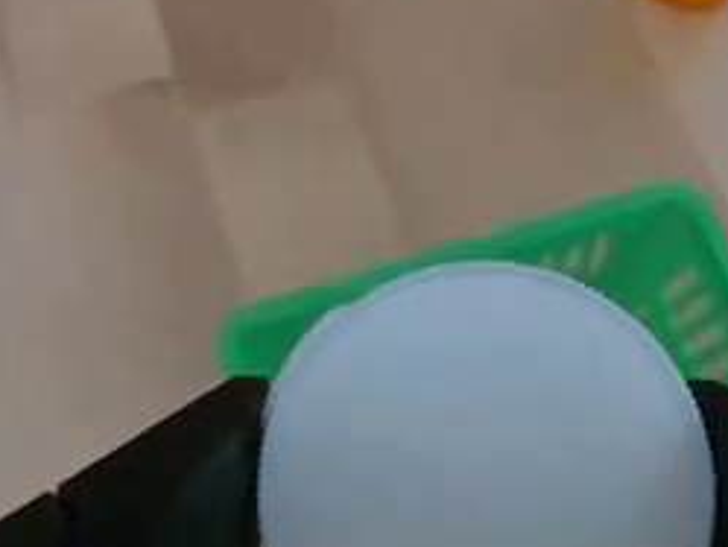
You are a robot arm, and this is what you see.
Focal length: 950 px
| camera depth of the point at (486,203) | 272 mm |
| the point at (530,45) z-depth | 293 mm |
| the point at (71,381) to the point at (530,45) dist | 168 mm |
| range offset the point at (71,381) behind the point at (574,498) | 153 mm |
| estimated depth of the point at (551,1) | 300 mm |
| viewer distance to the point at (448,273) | 98 mm |
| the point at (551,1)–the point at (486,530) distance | 240 mm |
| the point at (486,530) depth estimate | 92 mm |
